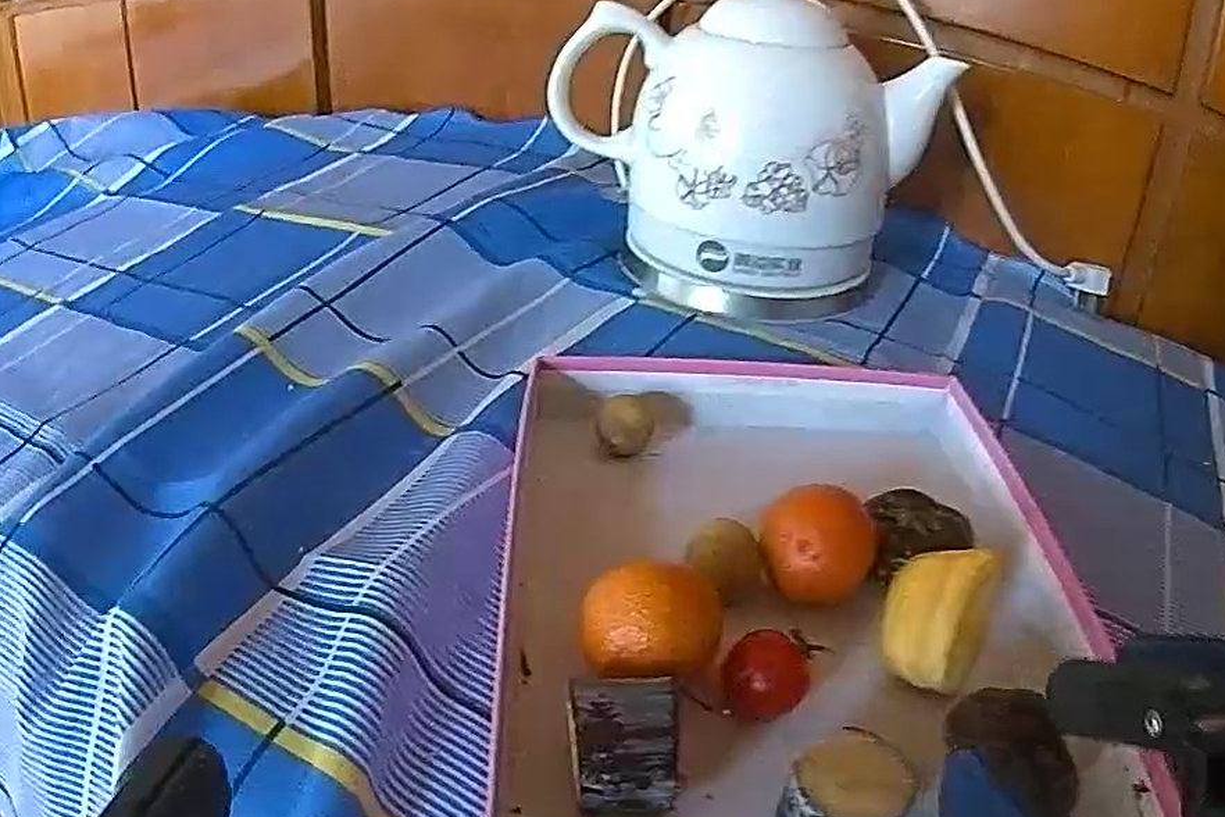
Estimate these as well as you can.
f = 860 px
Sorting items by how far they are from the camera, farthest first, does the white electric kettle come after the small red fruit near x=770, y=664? No
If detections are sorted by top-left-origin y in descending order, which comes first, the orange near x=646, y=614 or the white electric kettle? The orange
